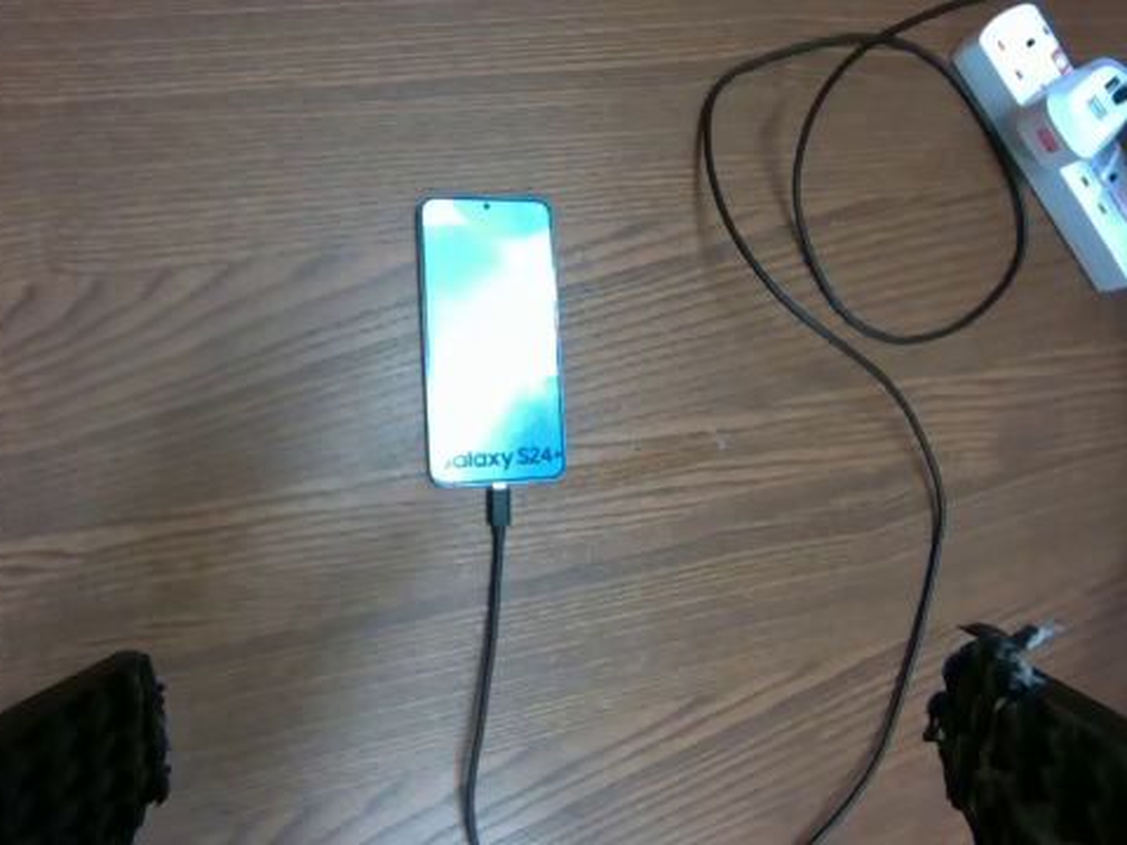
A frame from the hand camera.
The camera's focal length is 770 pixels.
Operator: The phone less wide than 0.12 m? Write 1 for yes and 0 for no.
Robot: 1
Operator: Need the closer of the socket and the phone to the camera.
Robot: the phone
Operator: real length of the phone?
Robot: 0.157 m
